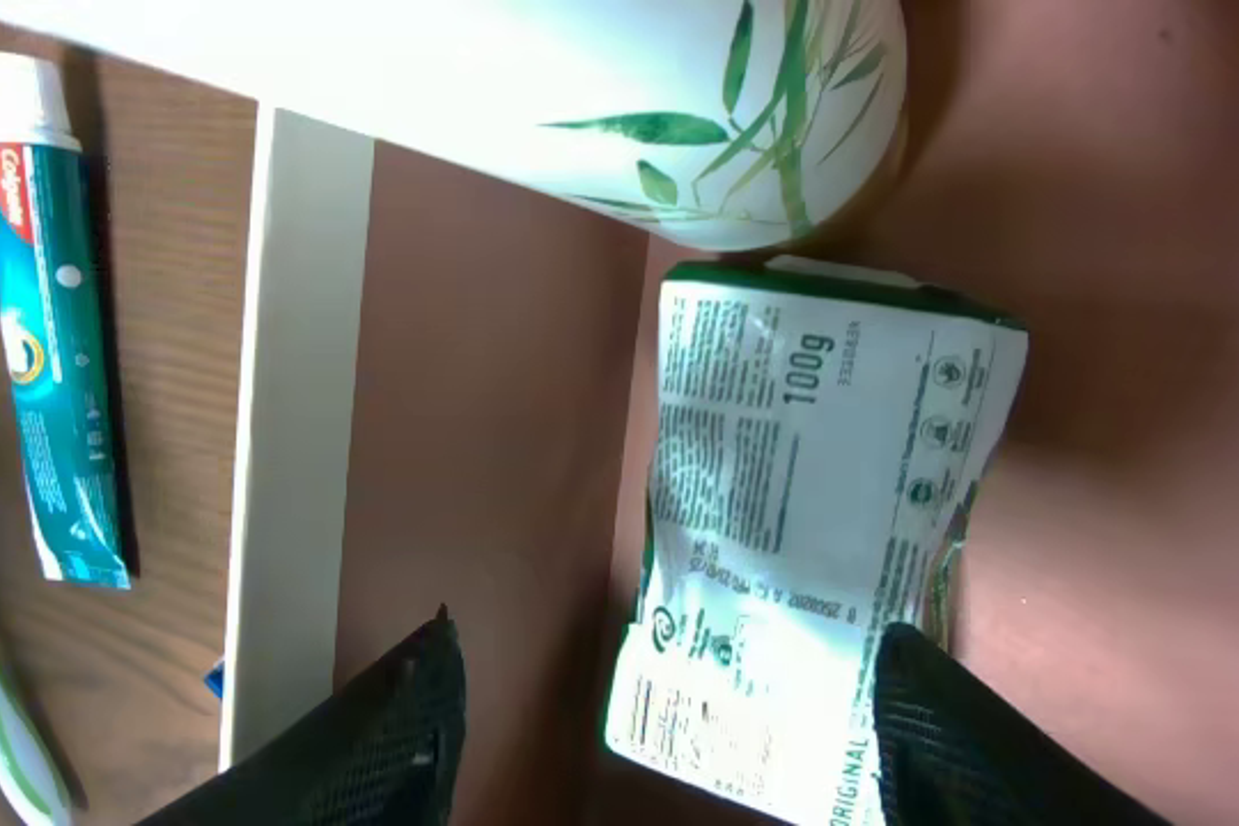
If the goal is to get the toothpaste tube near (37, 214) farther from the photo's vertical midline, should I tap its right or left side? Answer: Right
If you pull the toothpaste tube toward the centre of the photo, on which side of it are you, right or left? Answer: Right
